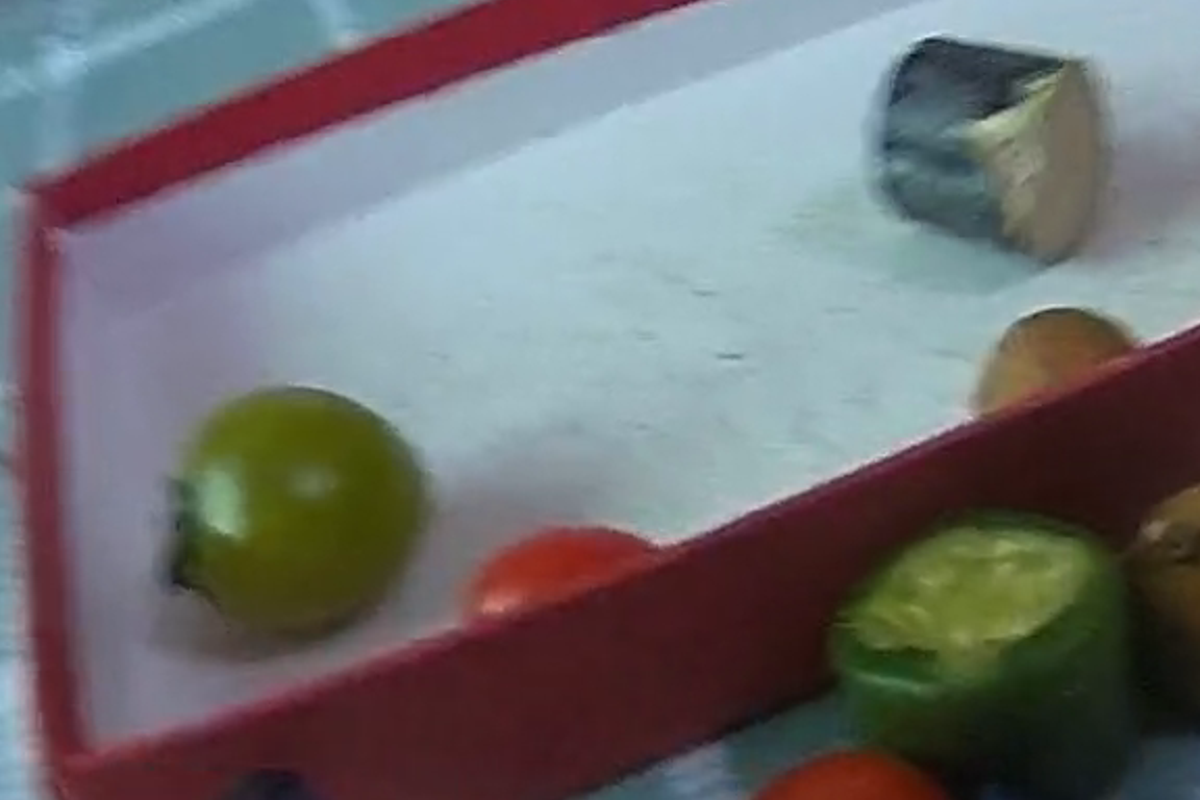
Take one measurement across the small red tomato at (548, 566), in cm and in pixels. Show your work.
Real span ≈ 2.2 cm
Edge pixels: (467, 595), (636, 535)
Span in pixels = √((636 − 467)² + (595 − 535)²) = 179 px
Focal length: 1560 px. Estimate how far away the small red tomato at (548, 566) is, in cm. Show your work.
Distance from the camera = focal length × real span ÷ span in pixels = 1560 × 2.2 ÷ 179 = 19.2 cm
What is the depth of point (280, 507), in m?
0.208
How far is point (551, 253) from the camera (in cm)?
29.6
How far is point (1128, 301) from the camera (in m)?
0.243
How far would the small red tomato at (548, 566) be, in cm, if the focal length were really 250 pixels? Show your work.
Distance from the camera = focal length × real span ÷ span in pixels = 250 × 2.2 ÷ 179 = 3.1 cm
